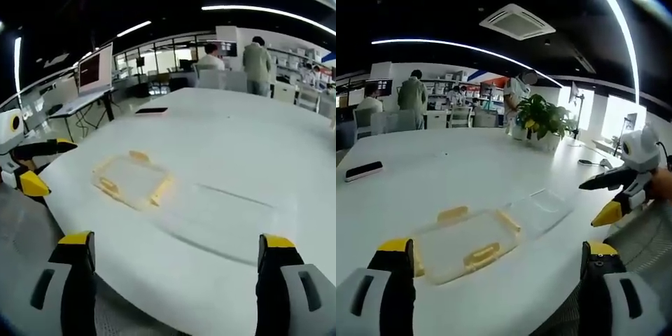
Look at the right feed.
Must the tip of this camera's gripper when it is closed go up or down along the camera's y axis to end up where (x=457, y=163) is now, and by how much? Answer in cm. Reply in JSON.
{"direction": "up", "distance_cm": 6.9}

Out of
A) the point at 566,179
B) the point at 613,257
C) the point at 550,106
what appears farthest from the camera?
the point at 550,106

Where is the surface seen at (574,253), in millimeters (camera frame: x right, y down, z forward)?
(136, 160, 225)

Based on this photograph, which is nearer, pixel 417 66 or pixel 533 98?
pixel 533 98

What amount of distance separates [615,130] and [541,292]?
5519 millimetres

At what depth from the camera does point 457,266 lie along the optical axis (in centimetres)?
17.5

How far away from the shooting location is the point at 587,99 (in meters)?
4.466

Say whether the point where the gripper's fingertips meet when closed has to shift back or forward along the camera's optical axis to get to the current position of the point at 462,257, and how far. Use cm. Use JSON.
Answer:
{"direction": "forward", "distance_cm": 6.9}

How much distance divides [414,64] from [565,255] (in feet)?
19.541

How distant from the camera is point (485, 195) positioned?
0.359m

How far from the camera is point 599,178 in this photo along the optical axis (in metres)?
0.271

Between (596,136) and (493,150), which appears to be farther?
(596,136)

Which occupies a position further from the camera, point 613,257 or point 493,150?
point 493,150

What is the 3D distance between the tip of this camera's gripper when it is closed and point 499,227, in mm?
158

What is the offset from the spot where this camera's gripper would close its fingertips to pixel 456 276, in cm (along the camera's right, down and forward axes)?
(-5.9, 9.7, 3.6)

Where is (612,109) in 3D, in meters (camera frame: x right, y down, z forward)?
(3.815, -2.084, 3.885)

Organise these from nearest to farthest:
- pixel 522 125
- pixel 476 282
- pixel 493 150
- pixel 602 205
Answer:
pixel 476 282 → pixel 602 205 → pixel 493 150 → pixel 522 125

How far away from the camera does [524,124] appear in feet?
3.268

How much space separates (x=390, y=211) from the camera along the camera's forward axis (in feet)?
0.762

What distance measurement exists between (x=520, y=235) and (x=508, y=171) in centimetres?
29.0

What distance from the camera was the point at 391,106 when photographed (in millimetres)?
2713

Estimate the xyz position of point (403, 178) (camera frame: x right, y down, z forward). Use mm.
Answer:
(-288, 27, 355)

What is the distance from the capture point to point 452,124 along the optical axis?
3.130 meters

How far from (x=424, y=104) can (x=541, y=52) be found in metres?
4.036

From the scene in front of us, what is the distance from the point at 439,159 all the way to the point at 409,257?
0.490m

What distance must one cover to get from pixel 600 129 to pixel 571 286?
552.2 centimetres

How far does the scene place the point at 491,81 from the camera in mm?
5464
